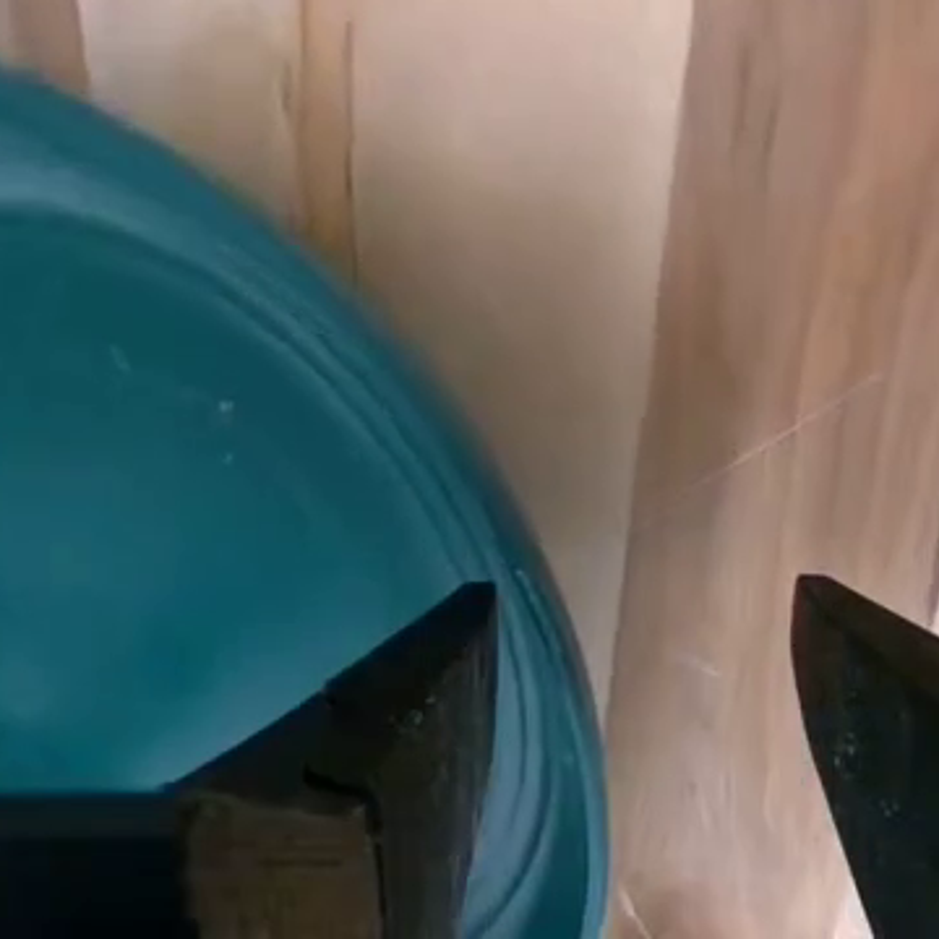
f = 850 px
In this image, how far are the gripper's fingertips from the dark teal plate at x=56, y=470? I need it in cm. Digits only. 10.9
